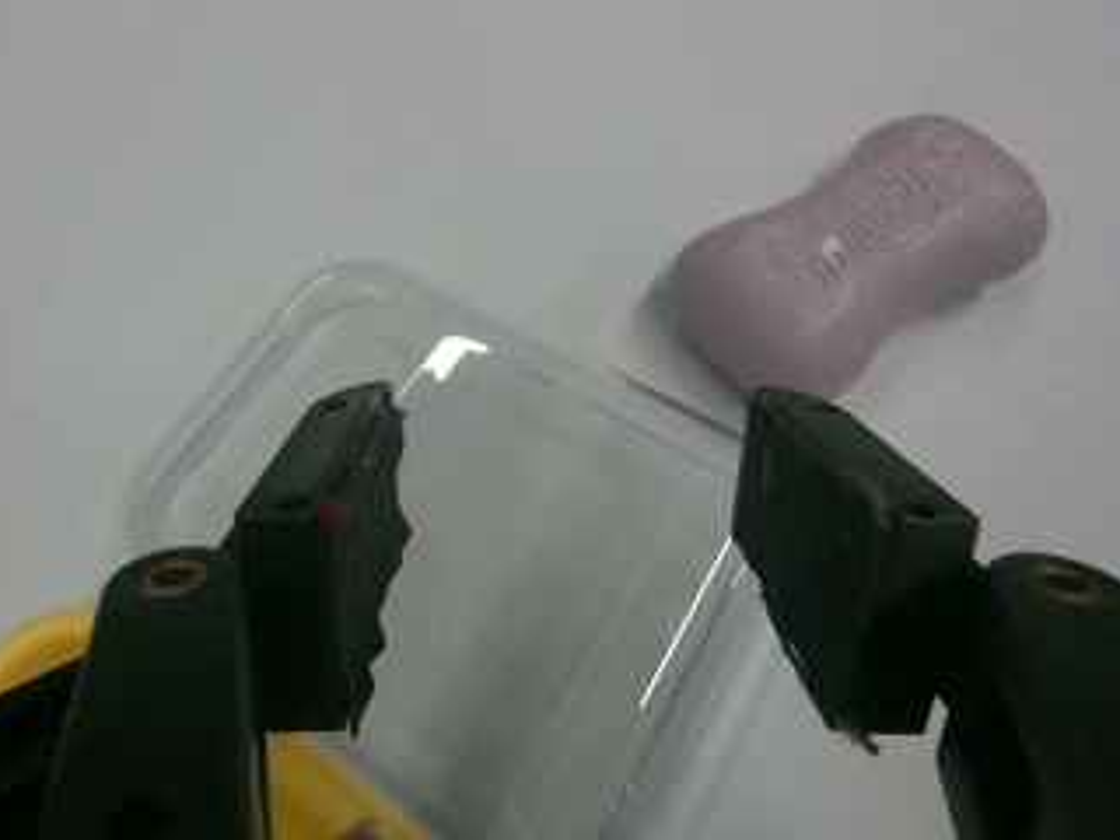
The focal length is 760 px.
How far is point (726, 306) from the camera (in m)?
0.17
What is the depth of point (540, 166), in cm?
22.4
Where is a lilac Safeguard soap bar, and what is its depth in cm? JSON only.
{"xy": [813, 274], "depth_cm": 16.7}
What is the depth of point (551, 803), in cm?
15.3
